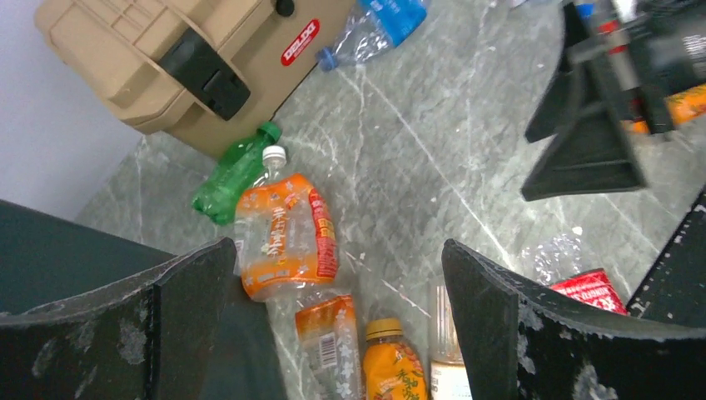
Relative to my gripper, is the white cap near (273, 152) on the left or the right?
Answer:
Measured against the claw, the white cap near (273, 152) lies left.
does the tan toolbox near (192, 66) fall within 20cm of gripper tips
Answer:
no
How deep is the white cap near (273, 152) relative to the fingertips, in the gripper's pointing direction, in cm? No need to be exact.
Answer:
Only counting the approach direction, the white cap near (273, 152) is forward of the fingertip plane by 27cm.
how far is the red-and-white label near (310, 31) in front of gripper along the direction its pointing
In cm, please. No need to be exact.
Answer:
Projected onto the approach axis, the distance from the fingertips to the red-and-white label near (310, 31) comes to 41cm.
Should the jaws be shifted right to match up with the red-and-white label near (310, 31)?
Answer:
no
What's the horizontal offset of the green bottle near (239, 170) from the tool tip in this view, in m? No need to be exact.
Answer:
The left/right displacement of the green bottle near (239, 170) relative to the tool tip is 0.15m left.
